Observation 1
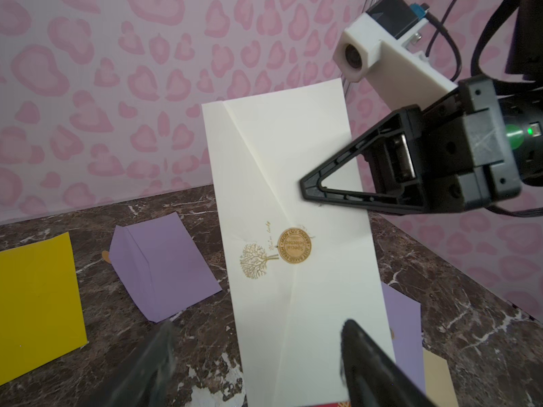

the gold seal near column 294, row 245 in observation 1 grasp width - 2.5 centimeters.
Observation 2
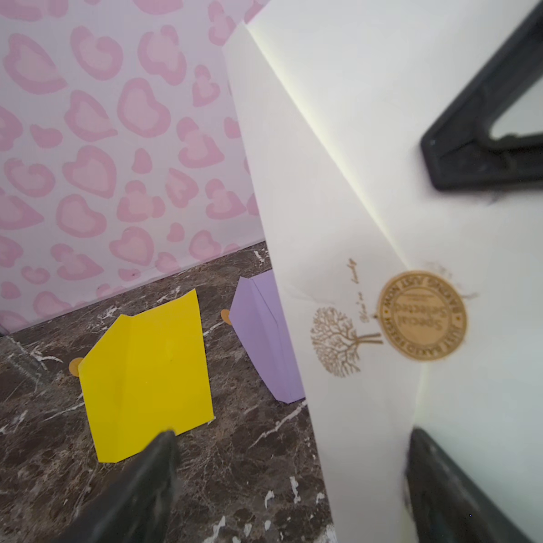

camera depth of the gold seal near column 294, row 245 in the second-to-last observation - 16.8 centimeters.
